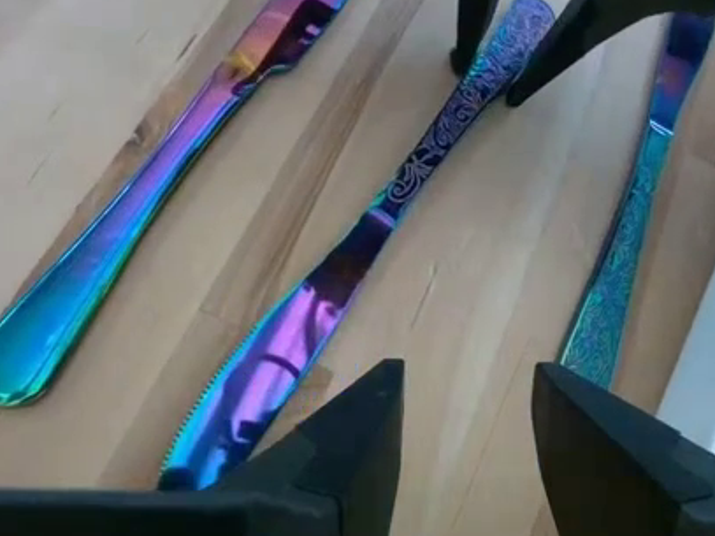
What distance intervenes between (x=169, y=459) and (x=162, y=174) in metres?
0.08

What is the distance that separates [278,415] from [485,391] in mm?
61

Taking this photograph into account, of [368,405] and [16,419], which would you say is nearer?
[368,405]

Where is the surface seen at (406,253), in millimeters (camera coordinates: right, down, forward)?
(16, -4, 180)

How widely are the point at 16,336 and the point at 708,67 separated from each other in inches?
10.61

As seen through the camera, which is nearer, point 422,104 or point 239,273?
point 239,273

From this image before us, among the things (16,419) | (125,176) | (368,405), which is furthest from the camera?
(125,176)

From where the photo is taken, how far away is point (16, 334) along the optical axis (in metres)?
0.15

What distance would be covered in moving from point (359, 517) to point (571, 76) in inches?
7.79

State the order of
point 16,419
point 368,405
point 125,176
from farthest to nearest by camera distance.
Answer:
point 125,176 > point 16,419 > point 368,405

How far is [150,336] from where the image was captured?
15.9 centimetres

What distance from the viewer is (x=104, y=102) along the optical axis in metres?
0.18

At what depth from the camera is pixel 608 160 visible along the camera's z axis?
20.5cm

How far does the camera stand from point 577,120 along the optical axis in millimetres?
209

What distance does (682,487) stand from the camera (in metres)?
0.06

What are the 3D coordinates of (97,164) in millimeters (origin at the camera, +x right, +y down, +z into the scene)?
(-74, -30, 173)

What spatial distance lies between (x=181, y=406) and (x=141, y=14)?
0.411ft

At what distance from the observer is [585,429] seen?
0.08 metres

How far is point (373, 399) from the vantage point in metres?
0.09

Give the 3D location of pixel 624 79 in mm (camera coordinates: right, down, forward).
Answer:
(107, -75, 220)

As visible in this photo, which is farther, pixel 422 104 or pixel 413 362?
pixel 422 104

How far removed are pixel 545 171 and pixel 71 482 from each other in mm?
172

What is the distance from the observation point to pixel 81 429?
0.15 m
